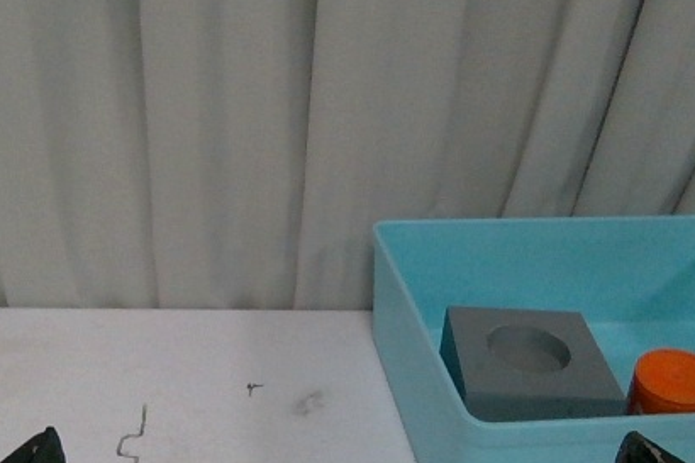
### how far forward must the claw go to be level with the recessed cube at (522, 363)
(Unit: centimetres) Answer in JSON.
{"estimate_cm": 26.3}

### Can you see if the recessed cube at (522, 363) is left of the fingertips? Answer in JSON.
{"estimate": false}

